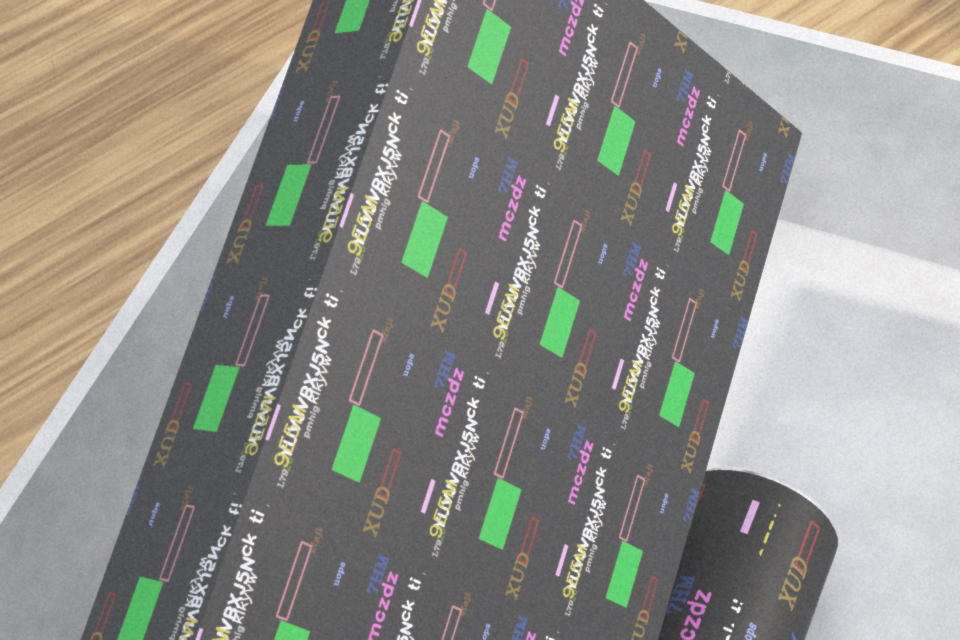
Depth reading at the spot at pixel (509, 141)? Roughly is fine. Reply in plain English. Somewhere near 23 inches.
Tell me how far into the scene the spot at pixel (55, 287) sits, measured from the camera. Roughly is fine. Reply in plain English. 35 inches, roughly.
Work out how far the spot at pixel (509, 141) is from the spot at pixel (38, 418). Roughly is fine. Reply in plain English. Roughly 13 inches.
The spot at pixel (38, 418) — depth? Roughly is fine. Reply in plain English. Approximately 33 inches.
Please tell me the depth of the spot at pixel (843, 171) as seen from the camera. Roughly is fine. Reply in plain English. That's 33 inches.
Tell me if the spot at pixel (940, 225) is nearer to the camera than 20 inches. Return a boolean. false
